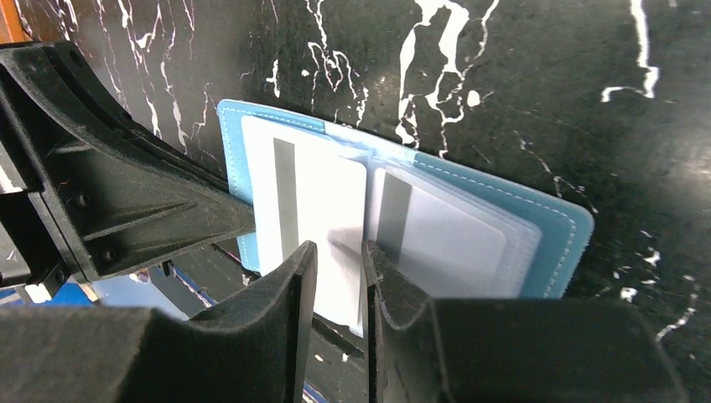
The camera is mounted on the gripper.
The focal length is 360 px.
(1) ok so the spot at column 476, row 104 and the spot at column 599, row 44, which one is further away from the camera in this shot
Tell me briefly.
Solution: The spot at column 476, row 104, by depth.
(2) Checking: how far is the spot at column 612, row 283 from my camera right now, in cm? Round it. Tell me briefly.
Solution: 11 centimetres, roughly.
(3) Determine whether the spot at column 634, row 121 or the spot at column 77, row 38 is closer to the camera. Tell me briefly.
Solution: The spot at column 634, row 121 is nearer.
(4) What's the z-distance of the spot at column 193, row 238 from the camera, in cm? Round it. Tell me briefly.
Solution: Roughly 19 centimetres.
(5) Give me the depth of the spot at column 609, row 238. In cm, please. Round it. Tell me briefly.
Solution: 10 centimetres from the camera.
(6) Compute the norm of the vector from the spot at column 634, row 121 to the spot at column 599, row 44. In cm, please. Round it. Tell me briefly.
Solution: Just about 2 centimetres.
